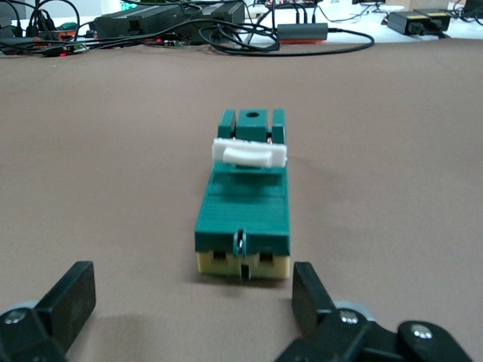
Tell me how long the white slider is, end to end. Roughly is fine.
Approximately 4 cm
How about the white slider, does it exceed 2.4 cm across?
No
